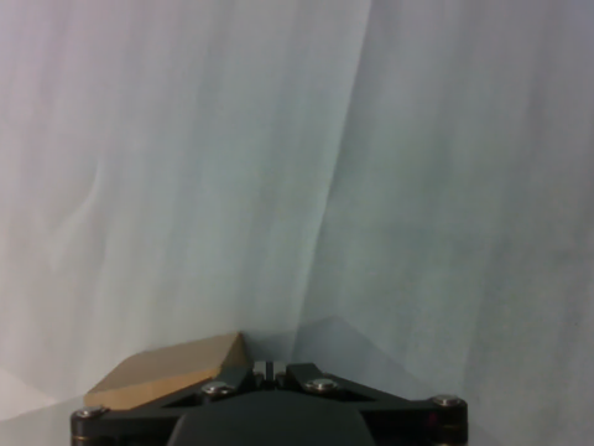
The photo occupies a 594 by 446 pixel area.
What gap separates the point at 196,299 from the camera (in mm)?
283

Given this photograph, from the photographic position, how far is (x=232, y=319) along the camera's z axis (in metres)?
0.284

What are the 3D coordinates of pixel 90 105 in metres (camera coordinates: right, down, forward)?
(-0.104, -0.059, 0.280)

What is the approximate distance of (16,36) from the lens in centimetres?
27.8

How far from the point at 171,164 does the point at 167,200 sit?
0.060 ft

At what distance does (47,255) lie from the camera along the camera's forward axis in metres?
0.282

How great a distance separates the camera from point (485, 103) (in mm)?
282

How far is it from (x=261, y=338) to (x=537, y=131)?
0.565ft

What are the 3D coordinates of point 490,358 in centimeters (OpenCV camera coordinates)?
(9.7, 6.8, 28.5)

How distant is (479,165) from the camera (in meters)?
0.282

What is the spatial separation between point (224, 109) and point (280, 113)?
0.092ft

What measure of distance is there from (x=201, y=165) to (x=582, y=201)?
7.52 inches

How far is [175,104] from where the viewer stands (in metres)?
0.280

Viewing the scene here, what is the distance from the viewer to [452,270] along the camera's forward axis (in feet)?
0.931

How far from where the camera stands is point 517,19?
281 millimetres

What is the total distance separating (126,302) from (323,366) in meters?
0.105

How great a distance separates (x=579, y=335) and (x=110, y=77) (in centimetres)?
26.8

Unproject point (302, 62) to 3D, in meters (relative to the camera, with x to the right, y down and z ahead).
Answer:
(0.003, -0.080, 0.280)
